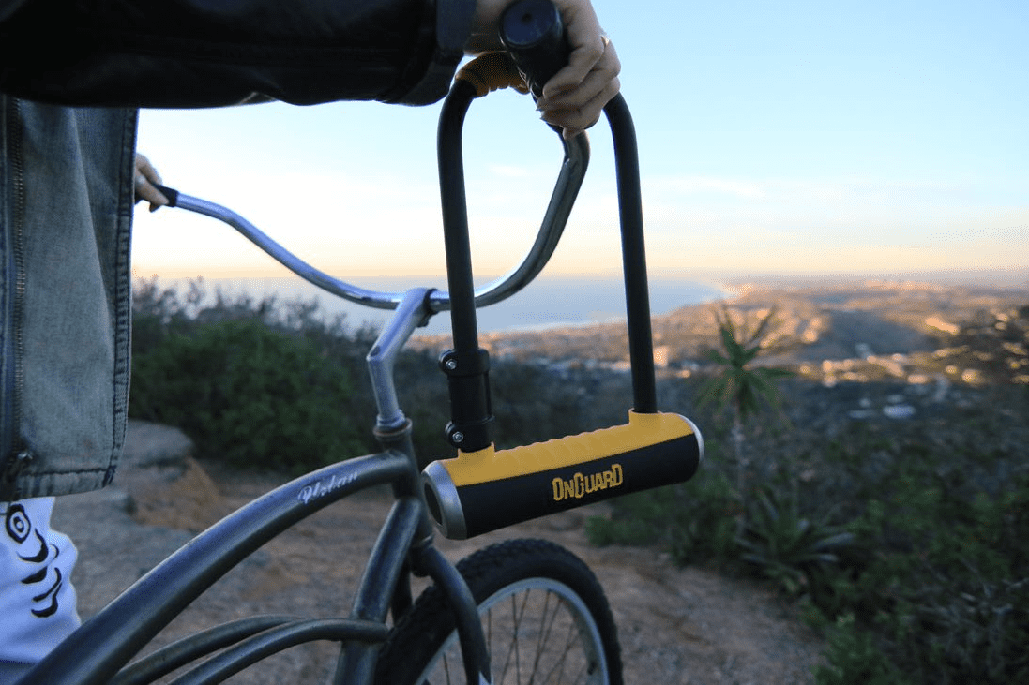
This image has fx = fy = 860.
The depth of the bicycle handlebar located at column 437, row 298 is 4 feet.
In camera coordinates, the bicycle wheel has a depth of 5 feet.
